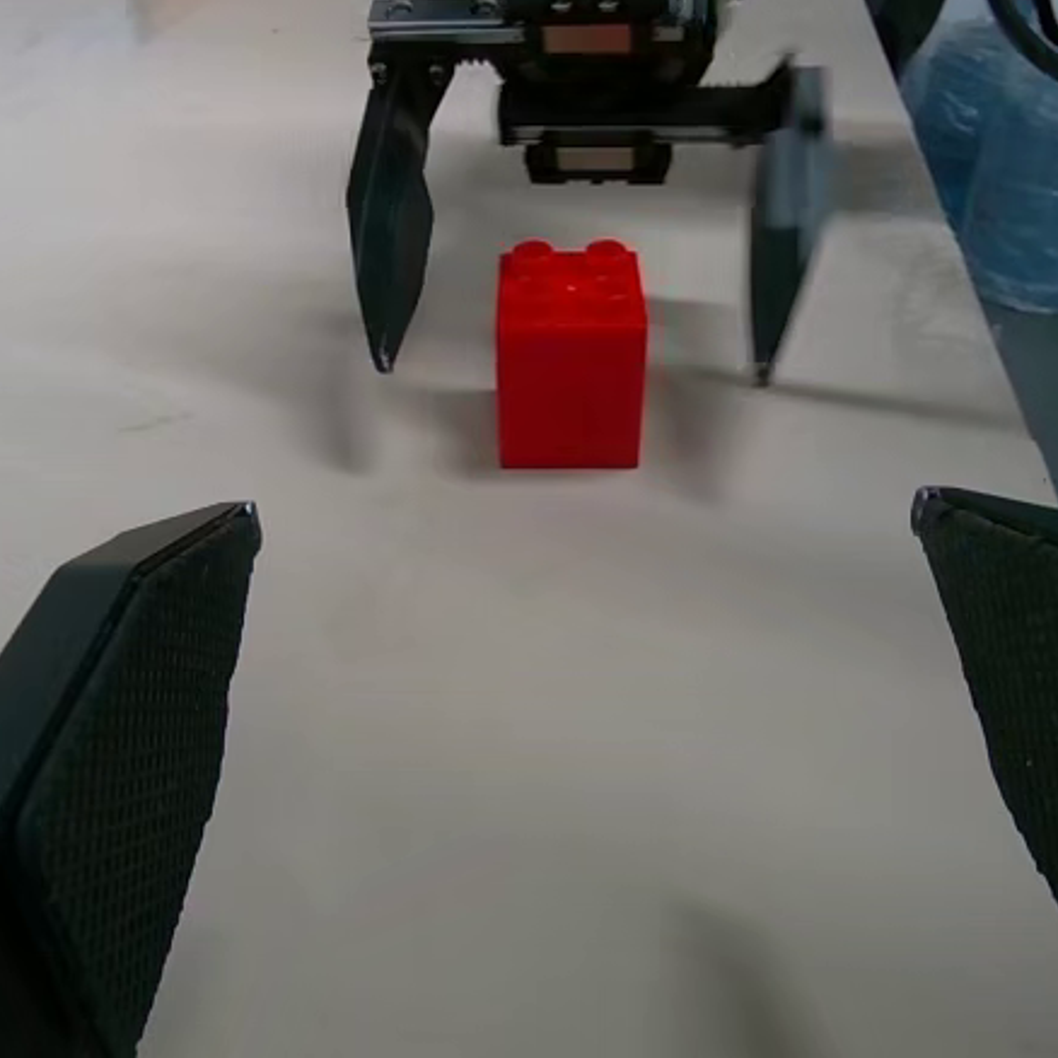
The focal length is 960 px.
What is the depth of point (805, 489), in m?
0.20
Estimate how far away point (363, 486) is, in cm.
20.8
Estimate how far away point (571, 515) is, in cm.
20.0
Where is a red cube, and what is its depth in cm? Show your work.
Position in the image: (571, 356)
Endpoints: (571, 252), (571, 469)
Size in pixels = 469 - 252 = 217 px
Real size ≈ 4.7 cm
Depth = focal length * real size / size in pixels = 960 * 4.7 / 217 = 20.8 cm
